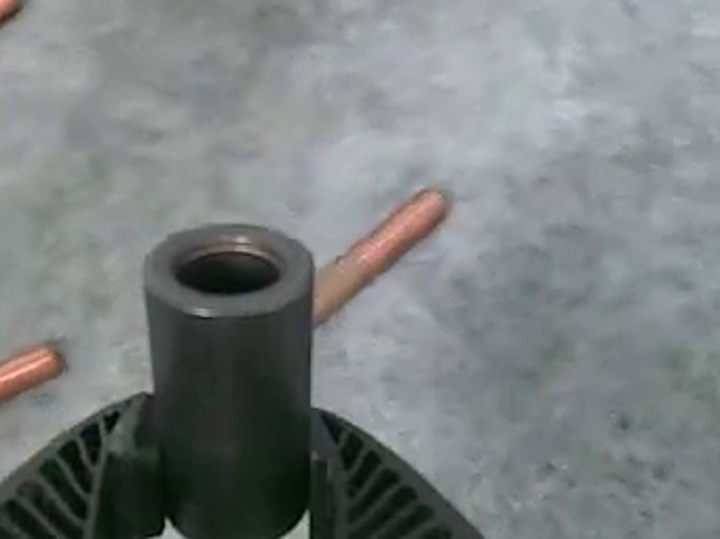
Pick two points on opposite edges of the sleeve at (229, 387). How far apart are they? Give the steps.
Real size ≈ 1.9 cm
Edge pixels: (153, 387), (309, 387)
Apparent size = 309 - 153 = 156 px
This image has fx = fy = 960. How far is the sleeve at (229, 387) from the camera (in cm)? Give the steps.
Depth = focal length × real size / apparent size = 960 × 1.9 / 156 = 11.7 cm
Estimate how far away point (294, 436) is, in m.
0.119
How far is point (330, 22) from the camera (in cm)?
27.5
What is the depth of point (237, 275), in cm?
12.1
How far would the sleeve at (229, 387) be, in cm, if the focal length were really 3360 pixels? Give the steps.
Depth = focal length × real size / apparent size = 3360 × 1.9 / 156 = 40.9 cm
